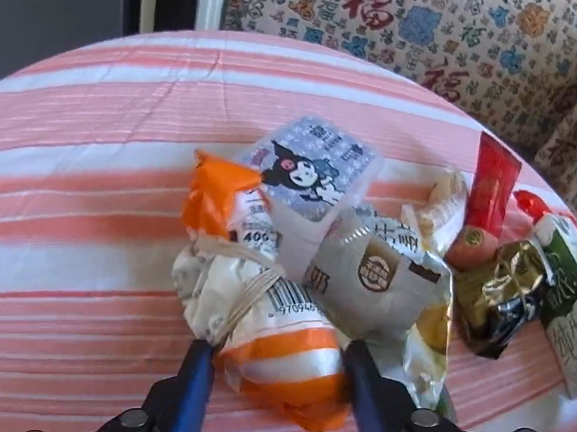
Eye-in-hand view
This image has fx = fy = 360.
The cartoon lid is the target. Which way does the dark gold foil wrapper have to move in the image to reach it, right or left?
left
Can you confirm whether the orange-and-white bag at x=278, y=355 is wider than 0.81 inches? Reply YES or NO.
YES
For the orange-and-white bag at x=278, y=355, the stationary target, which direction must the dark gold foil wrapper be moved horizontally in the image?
left
